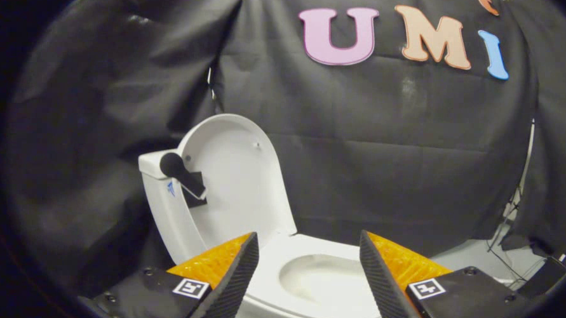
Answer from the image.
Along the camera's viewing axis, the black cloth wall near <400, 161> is 65.0 centimeters out.
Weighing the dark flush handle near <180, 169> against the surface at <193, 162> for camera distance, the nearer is the dark flush handle near <180, 169>.
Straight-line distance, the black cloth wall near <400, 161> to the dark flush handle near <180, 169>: 67.1 centimeters.
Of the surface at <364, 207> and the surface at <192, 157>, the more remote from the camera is the surface at <364, 207>.
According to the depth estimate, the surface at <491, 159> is 52.9 centimeters from the camera.
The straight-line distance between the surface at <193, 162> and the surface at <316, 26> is 67.6 centimeters.
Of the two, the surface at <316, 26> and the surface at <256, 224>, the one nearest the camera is the surface at <256, 224>.
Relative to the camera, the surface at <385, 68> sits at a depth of 59.4 centimeters.
